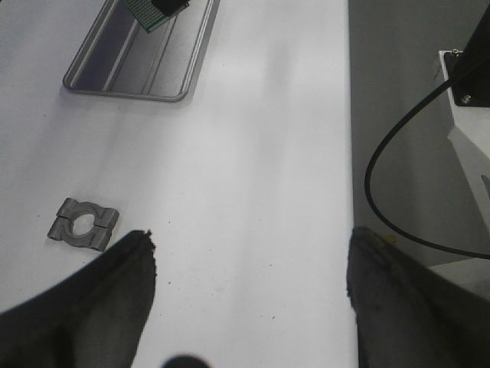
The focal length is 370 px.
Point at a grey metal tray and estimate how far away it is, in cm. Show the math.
Pixel: (121, 61)
Edges: (84, 40), (204, 52)
Apparent size = √((204 − 84)² + (52 − 40)²) = 121 px
Real size ≈ 15.0 cm
Depth = focal length × real size / apparent size = 370 × 15.0 / 121 = 45.9 cm
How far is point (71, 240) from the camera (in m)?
0.333
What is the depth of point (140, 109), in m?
0.423
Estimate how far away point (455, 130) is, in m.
0.402
